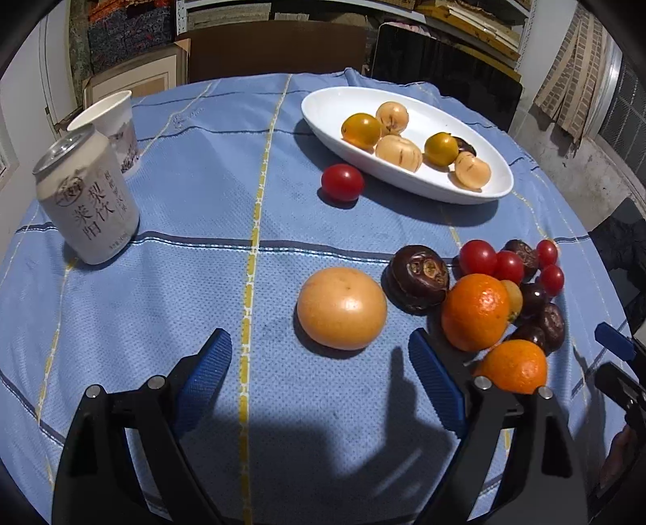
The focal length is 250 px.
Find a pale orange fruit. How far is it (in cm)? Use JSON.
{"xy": [341, 307], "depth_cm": 10.8}
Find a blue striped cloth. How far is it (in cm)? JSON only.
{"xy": [162, 283], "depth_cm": 13.3}
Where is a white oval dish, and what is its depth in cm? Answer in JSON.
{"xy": [323, 109], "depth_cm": 25.2}
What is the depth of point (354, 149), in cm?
17.0
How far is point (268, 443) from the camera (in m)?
0.094
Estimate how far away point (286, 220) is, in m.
0.170
